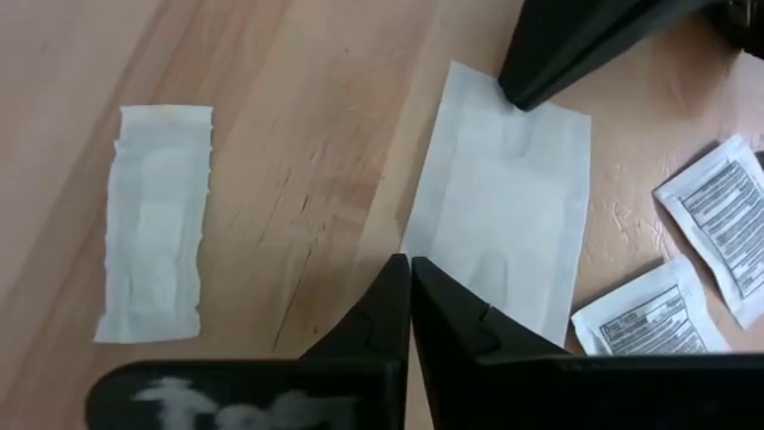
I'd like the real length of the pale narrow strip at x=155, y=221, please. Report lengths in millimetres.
64 millimetres.
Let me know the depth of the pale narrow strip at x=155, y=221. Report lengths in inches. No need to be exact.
4 inches.
